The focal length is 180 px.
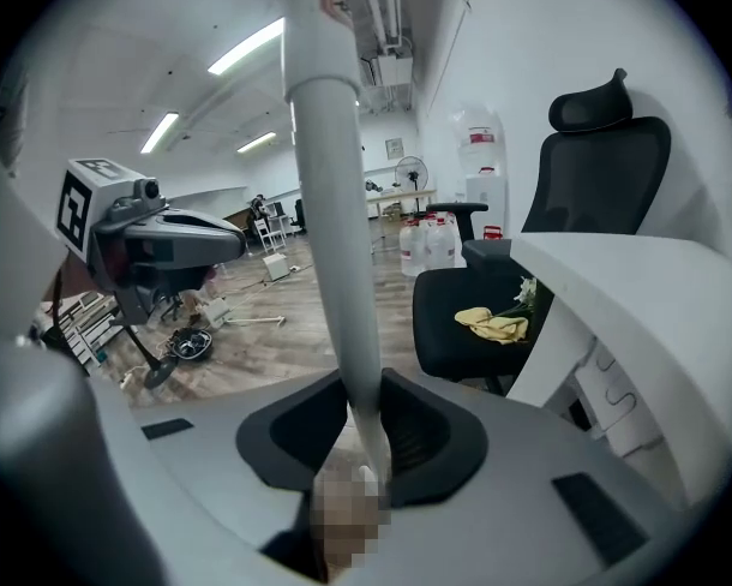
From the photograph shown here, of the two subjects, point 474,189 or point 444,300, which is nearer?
point 444,300

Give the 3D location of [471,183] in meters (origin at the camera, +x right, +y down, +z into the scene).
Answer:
(0.677, -0.698, 0.954)

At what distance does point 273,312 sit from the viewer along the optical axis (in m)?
1.704

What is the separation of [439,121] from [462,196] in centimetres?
201.2

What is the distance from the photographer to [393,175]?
4.726m

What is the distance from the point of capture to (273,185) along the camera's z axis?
5066 mm

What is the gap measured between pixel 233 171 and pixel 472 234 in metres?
7.145

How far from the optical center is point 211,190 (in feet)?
13.296

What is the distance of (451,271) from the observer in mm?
751

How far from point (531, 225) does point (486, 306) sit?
40.5 cm

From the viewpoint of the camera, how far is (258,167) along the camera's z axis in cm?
479.2

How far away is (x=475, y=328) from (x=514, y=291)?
1.003ft

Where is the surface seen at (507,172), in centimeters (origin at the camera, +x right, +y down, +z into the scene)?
(91.1, -76.4, 85.1)

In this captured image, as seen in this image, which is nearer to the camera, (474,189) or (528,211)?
(528,211)

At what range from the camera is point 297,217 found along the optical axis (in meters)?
5.691

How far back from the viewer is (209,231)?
0.118m

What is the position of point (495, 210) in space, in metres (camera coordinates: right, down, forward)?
(0.873, -0.546, 1.004)

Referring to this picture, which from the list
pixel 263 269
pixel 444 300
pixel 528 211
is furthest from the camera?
pixel 263 269

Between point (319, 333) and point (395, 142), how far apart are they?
5.478 metres

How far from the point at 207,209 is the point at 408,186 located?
6.576 meters

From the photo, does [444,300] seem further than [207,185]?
No

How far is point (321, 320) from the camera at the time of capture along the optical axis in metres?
1.482

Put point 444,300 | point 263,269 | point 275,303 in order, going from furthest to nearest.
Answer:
point 263,269
point 275,303
point 444,300
